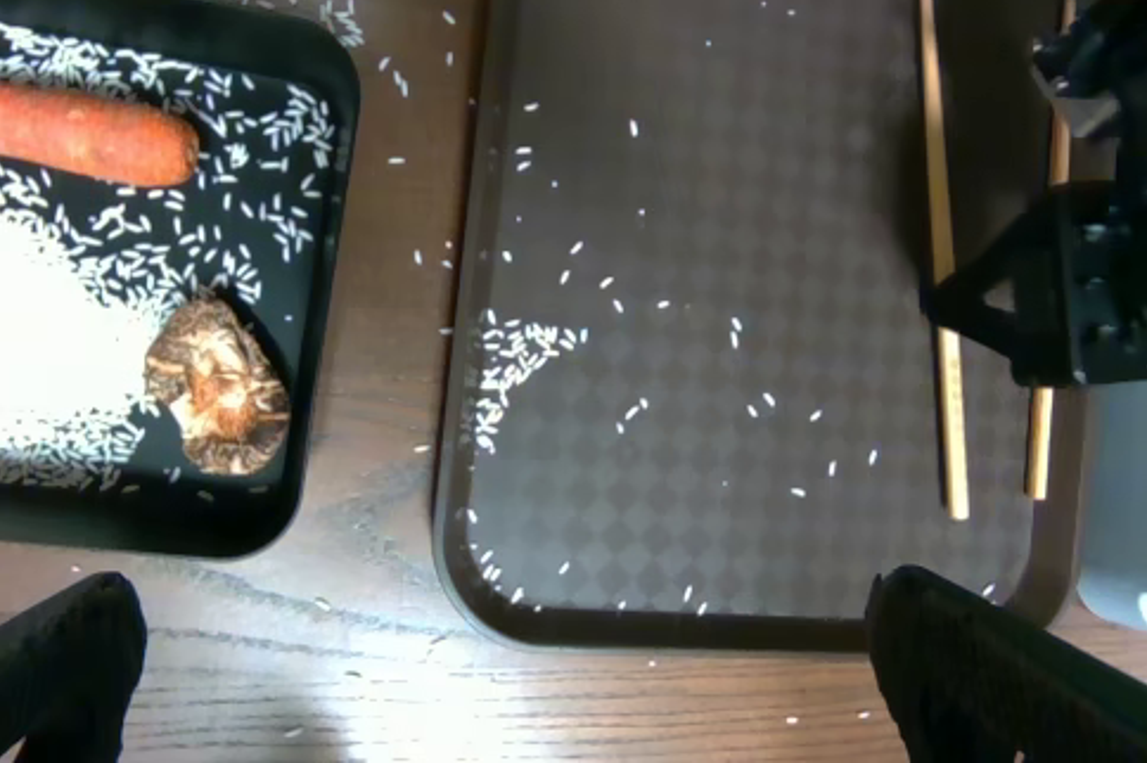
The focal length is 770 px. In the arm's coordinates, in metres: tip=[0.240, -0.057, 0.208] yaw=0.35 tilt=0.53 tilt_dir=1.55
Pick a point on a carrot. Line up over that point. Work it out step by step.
Carrot: pixel (110, 138)
Where the gripper would land: (389, 438)
Error right in the picture ≈ -0.098 m
Error up in the picture ≈ 0.105 m
Picture right, in the arm's axes = (cos(yaw), sin(yaw)) = (cos(0.35), sin(0.35)) = (0.939, 0.343)
Picture up, in the arm's axes = (-sin(yaw), cos(yaw)) = (-0.343, 0.939)
Move = error right * picture right + error up * picture up = -0.098 * (0.939, 0.343) + 0.105 * (-0.343, 0.939) = (-0.128, 0.065) m
New position = tip + move = (0.240, -0.057) + (-0.128, 0.065) = (0.112, 0.008) m
Length of the move = sqrt((-0.128)^2 + 0.065^2) = 0.144 m
Lined up before moving (within 0.02 m)? 0.144 >= 0.02, so no
